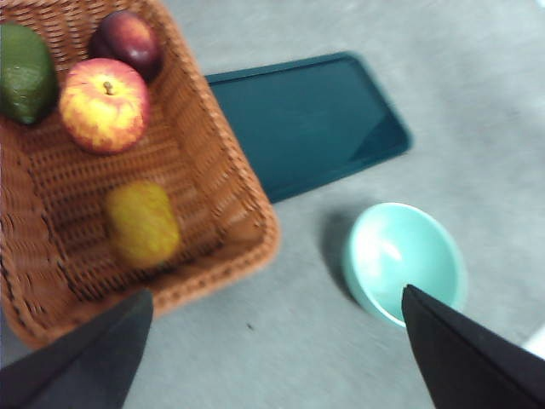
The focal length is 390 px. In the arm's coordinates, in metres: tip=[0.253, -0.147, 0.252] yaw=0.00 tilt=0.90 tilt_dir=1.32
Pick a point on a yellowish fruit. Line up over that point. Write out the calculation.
Yellowish fruit: at (142, 222)
Where the gripper would land: (197, 373)
Error right in the image ≈ -0.058 m
Error up in the image ≈ 0.097 m
Image right, in the arm's axes = (cos(yaw), sin(yaw)) = (cos(0.00), sin(0.00)) = (1.000, 0.000)
Image up, in the arm's axes = (-sin(yaw), cos(yaw)) = (0.000, 1.000)
Move = error right · image right + error up · image up = -0.058 · (1.000, 0.000) + 0.097 · (0.000, 1.000) = (-0.058, 0.097) m
New position = tip + move = (0.253, -0.147) + (-0.058, 0.097) = (0.195, -0.050) m
Length of the move = √((-0.058)² + 0.097²) = 0.113 m
Lined up before the move (within 0.02 m)? 0.113 ≥ 0.02, so no
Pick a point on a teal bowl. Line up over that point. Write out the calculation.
Teal bowl: at (404, 259)
Where the gripper would land: (197, 373)
Error right in the image ≈ 0.213 m
Error up in the image ≈ 0.120 m
Image right, in the arm's axes = (cos(yaw), sin(yaw)) = (cos(0.00), sin(0.00)) = (1.000, 0.000)
Image up, in the arm's axes = (-sin(yaw), cos(yaw)) = (0.000, 1.000)
Move = error right · image right + error up · image up = 0.213 · (1.000, 0.000) + 0.120 · (0.000, 1.000) = (0.213, 0.120) m
New position = tip + move = (0.253, -0.147) + (0.213, 0.120) = (0.466, -0.027) m
Length of the move = √(0.213² + 0.120²) = 0.244 m
Lined up before the move (within 0.02 m)? 0.244 ≥ 0.02, so no
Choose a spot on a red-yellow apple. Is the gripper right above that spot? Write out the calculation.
Red-yellow apple: at (104, 104)
Where the gripper would land: (197, 373)
Error right in the image ≈ -0.098 m
Error up in the image ≈ 0.179 m
Image right, in the arm's axes = (cos(yaw), sin(yaw)) = (cos(0.00), sin(0.00)) = (1.000, 0.000)
Image up, in the arm's axes = (-sin(yaw), cos(yaw)) = (0.000, 1.000)
Move = error right · image right + error up · image up = -0.098 · (1.000, 0.000) + 0.179 · (0.000, 1.000) = (-0.098, 0.179) m
New position = tip + move = (0.253, -0.147) + (-0.098, 0.179) = (0.155, 0.032) m
Length of the move = √((-0.098)² + 0.179²) = 0.204 m
Lined up (within 0.02 m)? 0.204 ≥ 0.02, so no
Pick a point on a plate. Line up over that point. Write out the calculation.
Plate: at (306, 119)
Where the gripper would land: (197, 373)
Error right in the image ≈ 0.100 m
Error up in the image ≈ 0.278 m
Image right, in the arm's axes = (cos(yaw), sin(yaw)) = (cos(0.00), sin(0.00)) = (1.000, 0.000)
Image up, in the arm's axes = (-sin(yaw), cos(yaw)) = (0.000, 1.000)
Move = error right · image right + error up · image up = 0.100 · (1.000, 0.000) + 0.278 · (0.000, 1.000) = (0.100, 0.278) m
New position = tip + move = (0.253, -0.147) + (0.100, 0.278) = (0.353, 0.131) m
Length of the move = √(0.100² + 0.278²) = 0.295 m
Lined up before the move (within 0.02 m)? 0.295 ≥ 0.02, so no
